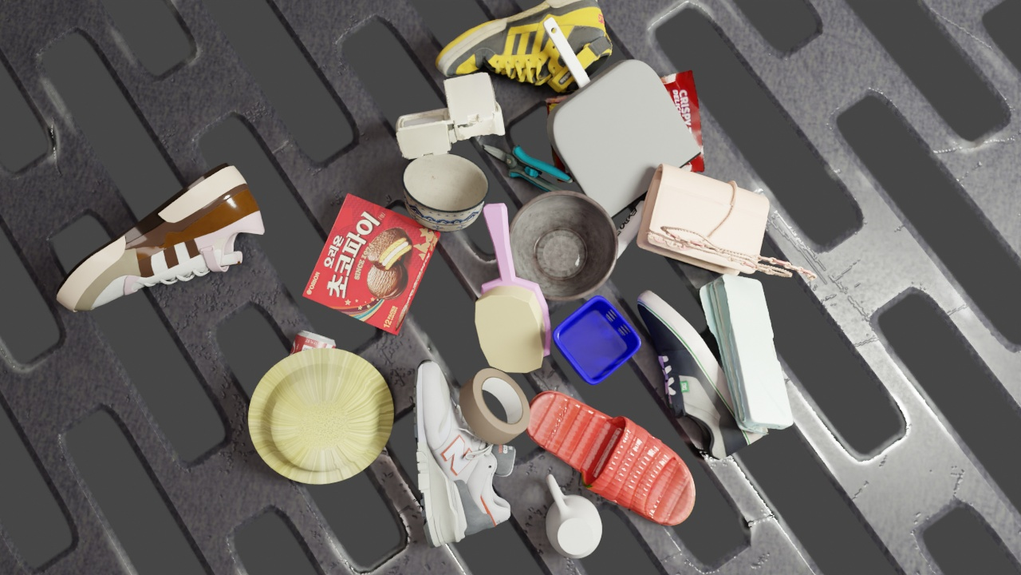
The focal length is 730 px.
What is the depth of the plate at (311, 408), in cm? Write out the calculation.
Edges: (247, 416), (393, 416)
True size across the view ≈ 18.8 cm
Size in pixels = 393 − 247 = 146 px
Distance from the camera = focal length × true size ÷ size in pixels = 730 × 18.8 ÷ 146 = 94.0 cm
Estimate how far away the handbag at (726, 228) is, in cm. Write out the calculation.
Edges: (639, 229), (816, 276)
True size across the view ≈ 22.7 cm
Size in pixels = √((816 − 639)² + (276 − 229)²) = 183 px
Distance from the camera = focal length × true size ÷ size in pixels = 730 × 22.7 ÷ 183 = 90.6 cm
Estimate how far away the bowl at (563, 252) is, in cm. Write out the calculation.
Edges: (563, 190), (563, 301)
True size across the view ≈ 14.8 cm
Size in pixels = 301 − 190 = 111 px
Distance from the camera = focal length × true size ÷ size in pixels = 730 × 14.8 ÷ 111 = 97.3 cm
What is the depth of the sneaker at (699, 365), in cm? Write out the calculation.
Edges: (639, 295), (736, 452)
True size across the view ≈ 23.7 cm
Size in pixels = √((736 − 639)² + (452 − 295)²) = 185 px
Distance from the camera = focal length × true size ÷ size in pixels = 730 × 23.7 ÷ 185 = 93.5 cm
